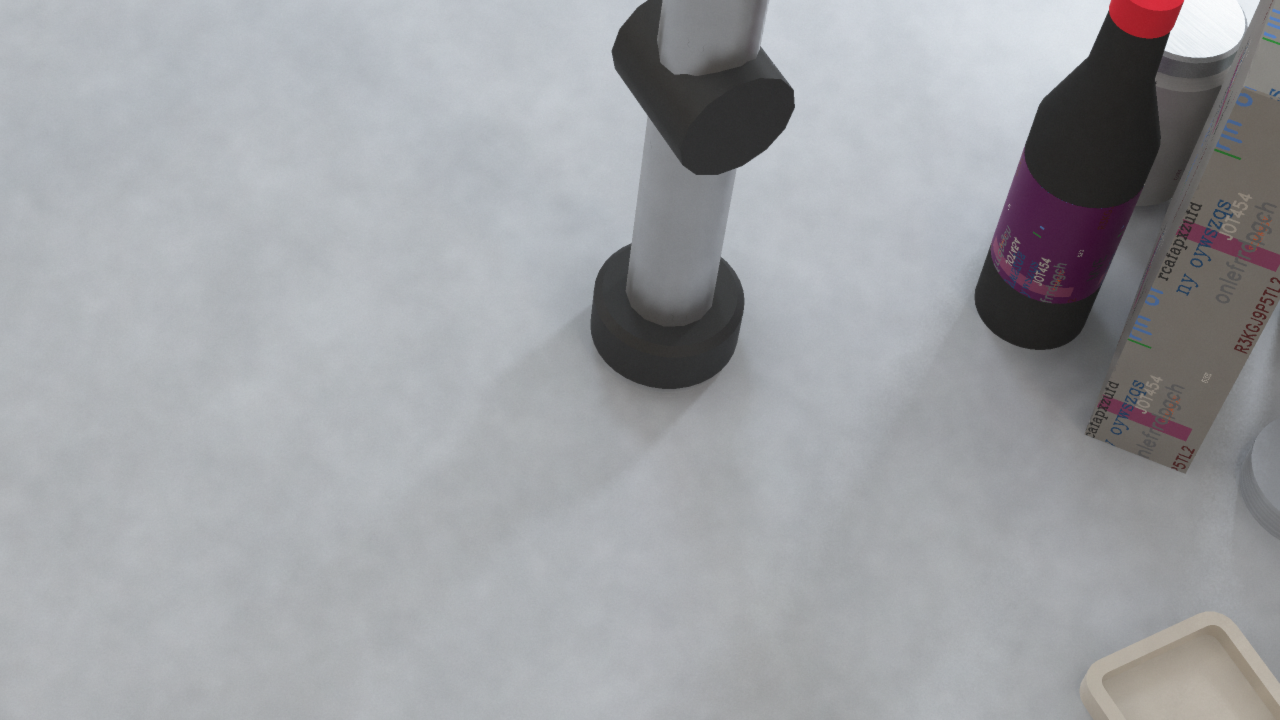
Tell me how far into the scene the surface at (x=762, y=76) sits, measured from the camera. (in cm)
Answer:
89.5
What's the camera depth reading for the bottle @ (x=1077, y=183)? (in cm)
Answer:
99.0
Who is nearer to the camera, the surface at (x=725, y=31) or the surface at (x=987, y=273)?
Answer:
surface at (x=725, y=31)
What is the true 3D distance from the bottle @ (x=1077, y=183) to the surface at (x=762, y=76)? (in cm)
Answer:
18.4
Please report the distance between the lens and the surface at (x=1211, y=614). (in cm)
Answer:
99.6
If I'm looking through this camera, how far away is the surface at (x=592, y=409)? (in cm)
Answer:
105.0
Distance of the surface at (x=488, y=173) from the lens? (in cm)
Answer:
113.4
